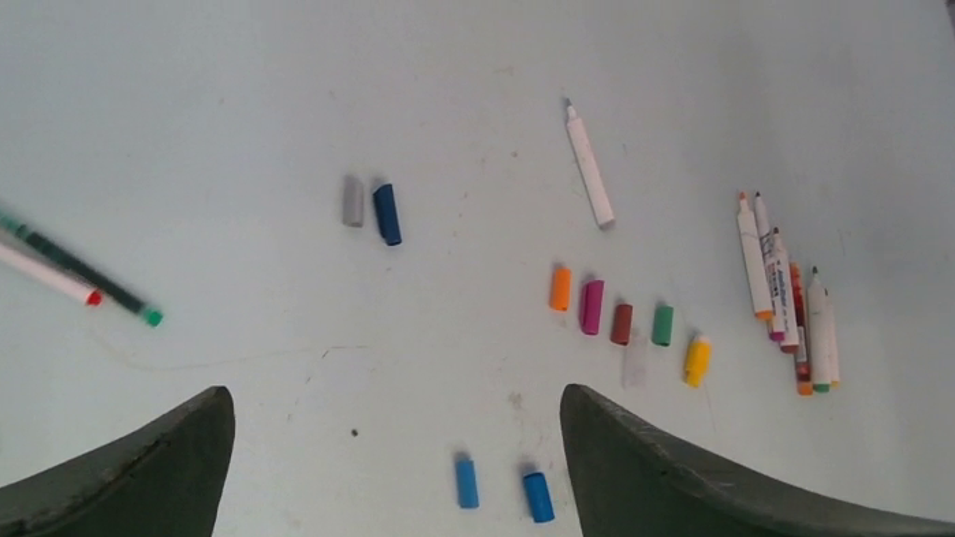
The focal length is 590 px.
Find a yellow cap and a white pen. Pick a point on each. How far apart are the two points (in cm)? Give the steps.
Yellow cap: pixel (698, 354), depth ~ 45.5 cm
White pen: pixel (578, 134), depth ~ 46.4 cm
Offset across the image ~ 19.6 cm
Depth offset = 46.4 - 45.5 = 0.9 cm
Distance = sqrt(offset across the image**2 + depth offset**2) = sqrt(19.6**2 + 0.9**2) = 19.6 cm
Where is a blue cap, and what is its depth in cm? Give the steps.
Location: (533, 480)
Opposite edges: (532, 473), (544, 522)
Apparent size = sqrt((544 - 532)**2 + (522 - 473)**2) = 50 px
Physical size ~ 3.3 cm
Distance from the camera = focal length * physical size / apparent size = 590 * 3.3 / 50 = 38.9 cm
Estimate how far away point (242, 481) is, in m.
0.351
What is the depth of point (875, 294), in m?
0.541
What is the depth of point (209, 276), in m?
0.367
